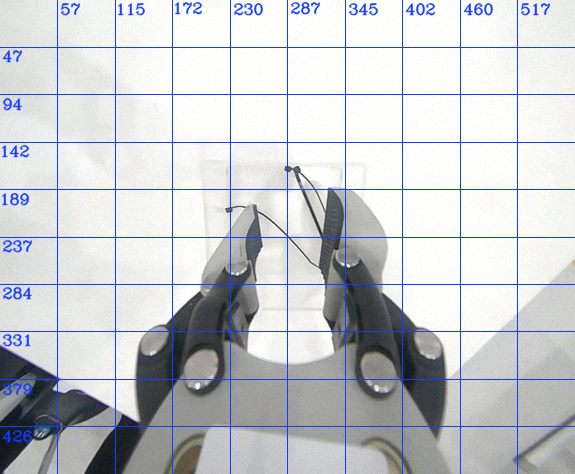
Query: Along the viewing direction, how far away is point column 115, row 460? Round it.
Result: 68 cm.
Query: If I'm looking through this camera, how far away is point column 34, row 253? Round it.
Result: 18 cm.
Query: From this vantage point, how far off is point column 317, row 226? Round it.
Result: 18 cm.
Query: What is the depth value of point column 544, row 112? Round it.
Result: 15 cm.
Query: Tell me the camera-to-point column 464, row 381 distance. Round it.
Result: 110 cm.
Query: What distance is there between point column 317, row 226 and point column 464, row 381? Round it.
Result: 135 cm.
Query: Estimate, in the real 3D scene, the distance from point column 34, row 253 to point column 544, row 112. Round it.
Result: 39 cm.
